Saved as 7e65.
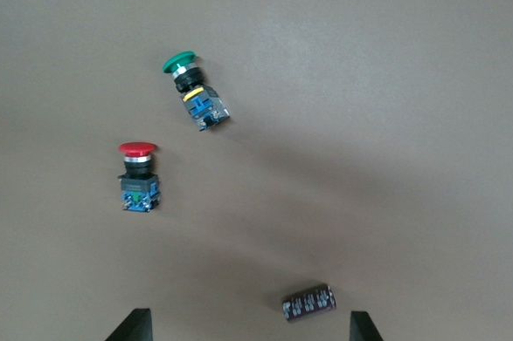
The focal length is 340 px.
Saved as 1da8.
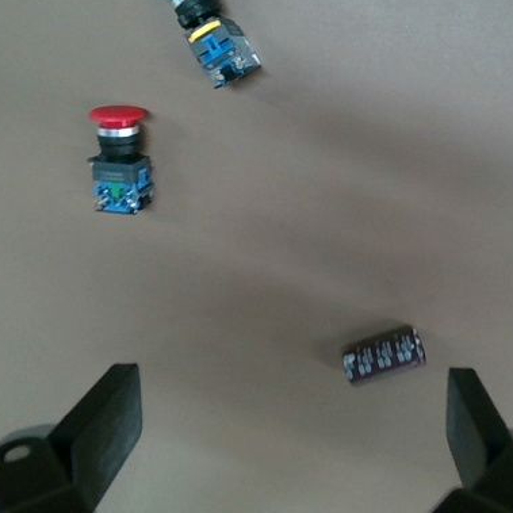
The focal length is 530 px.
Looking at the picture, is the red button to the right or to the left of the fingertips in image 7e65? left
